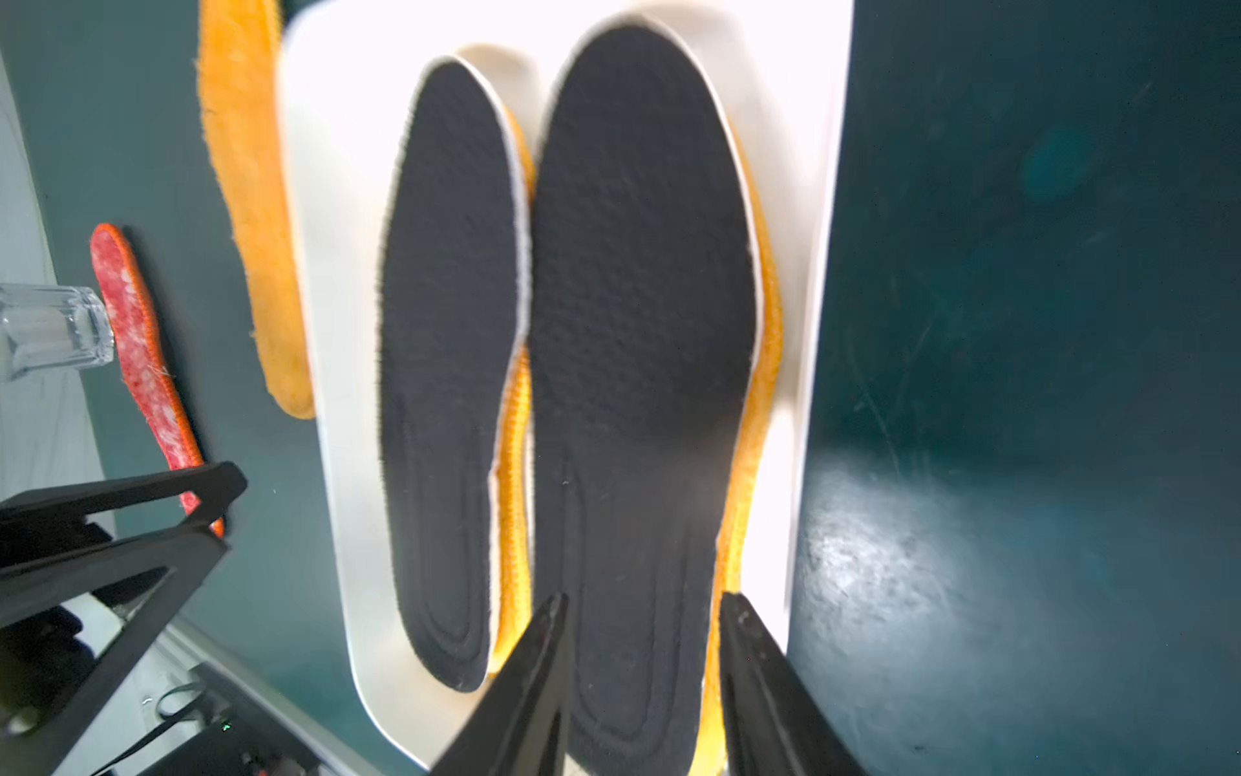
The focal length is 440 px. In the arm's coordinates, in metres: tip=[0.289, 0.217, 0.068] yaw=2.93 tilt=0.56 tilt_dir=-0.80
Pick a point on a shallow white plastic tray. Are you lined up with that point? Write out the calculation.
Shallow white plastic tray: pixel (769, 50)
Going straight down, the gripper lands at: (702, 550)
Gap right in the picture ≈ 0.008 m
Gap up in the picture ≈ 0.128 m
Picture right, in the arm's axes = (cos(yaw), sin(yaw)) = (cos(2.93), sin(2.93)) = (-0.978, 0.210)
Picture up, in the arm's axes = (-sin(yaw), cos(yaw)) = (-0.210, -0.978)
Move = gap right × picture right + gap up × picture up = 0.008 × (-0.978, 0.210) + 0.128 × (-0.210, -0.978) = (-0.035, -0.124) m
Target = tip + move = (0.289, 0.217) + (-0.035, -0.124) = (0.254, 0.093) m
Length of the move = √((-0.035)² + (-0.124)²) = 0.129 m
Lined up (within 0.02 m)? 0.129 ≥ 0.02, so no
